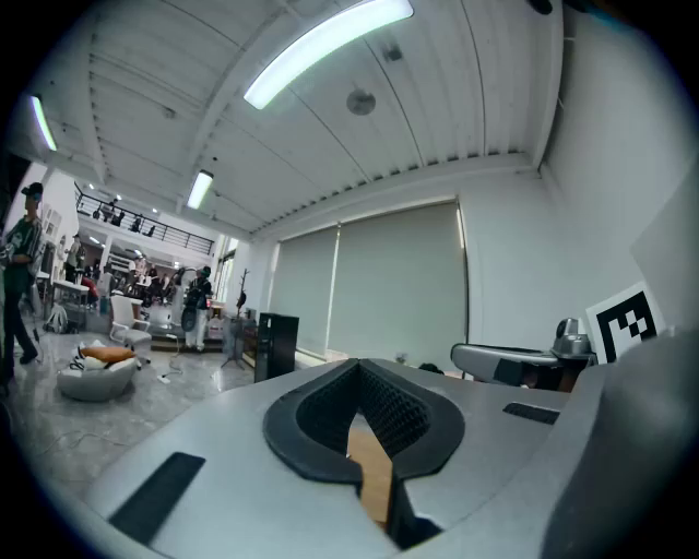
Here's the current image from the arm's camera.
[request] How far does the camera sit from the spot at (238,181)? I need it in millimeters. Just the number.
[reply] 1952
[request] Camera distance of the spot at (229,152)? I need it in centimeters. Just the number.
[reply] 142
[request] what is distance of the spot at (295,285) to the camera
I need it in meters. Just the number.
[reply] 2.85
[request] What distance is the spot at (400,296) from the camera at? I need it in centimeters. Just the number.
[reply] 184
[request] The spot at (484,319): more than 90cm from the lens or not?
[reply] yep
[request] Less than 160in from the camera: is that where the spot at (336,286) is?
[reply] yep
